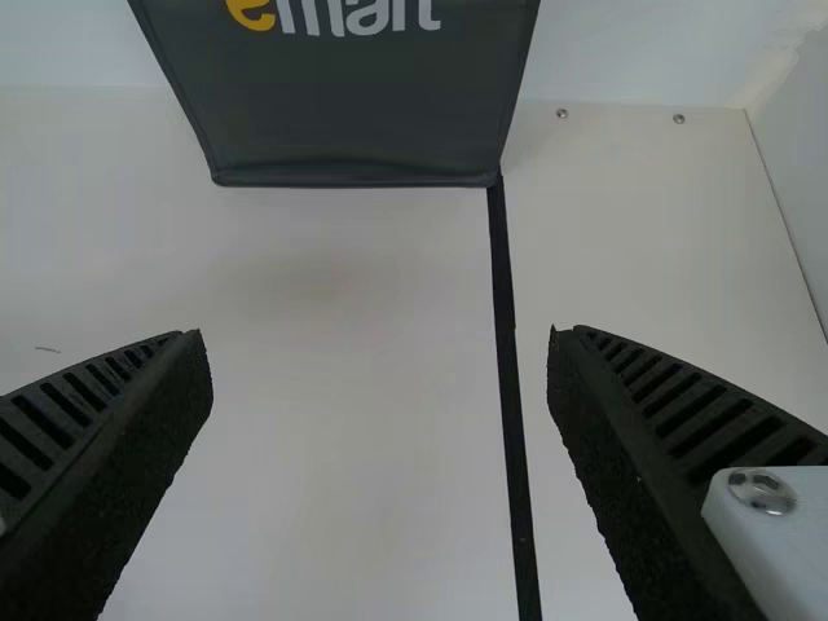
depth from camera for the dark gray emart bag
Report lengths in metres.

~0.415 m

